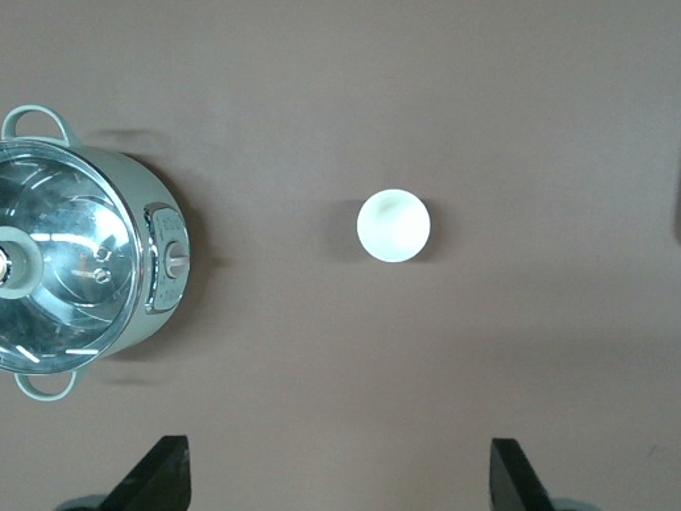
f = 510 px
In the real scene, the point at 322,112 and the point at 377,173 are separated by 10 cm, point to point.
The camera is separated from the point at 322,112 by 62 cm.
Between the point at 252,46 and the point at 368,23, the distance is 14 cm.
